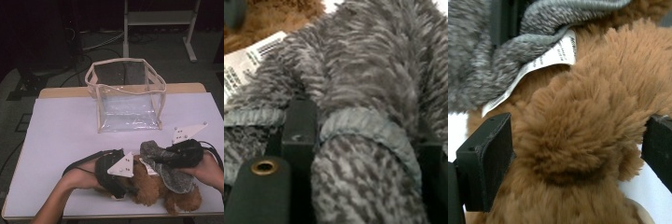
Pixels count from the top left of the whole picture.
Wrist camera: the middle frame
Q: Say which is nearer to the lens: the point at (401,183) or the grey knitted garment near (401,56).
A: The point at (401,183).
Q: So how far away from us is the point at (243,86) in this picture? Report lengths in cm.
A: Approximately 10.8 cm.
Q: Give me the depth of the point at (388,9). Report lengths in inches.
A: Approximately 3.7 in.
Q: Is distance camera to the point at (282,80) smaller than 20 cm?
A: Yes.
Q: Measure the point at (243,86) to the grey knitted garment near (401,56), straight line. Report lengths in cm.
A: Approximately 5.3 cm.
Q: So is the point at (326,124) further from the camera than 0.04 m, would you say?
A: Yes.
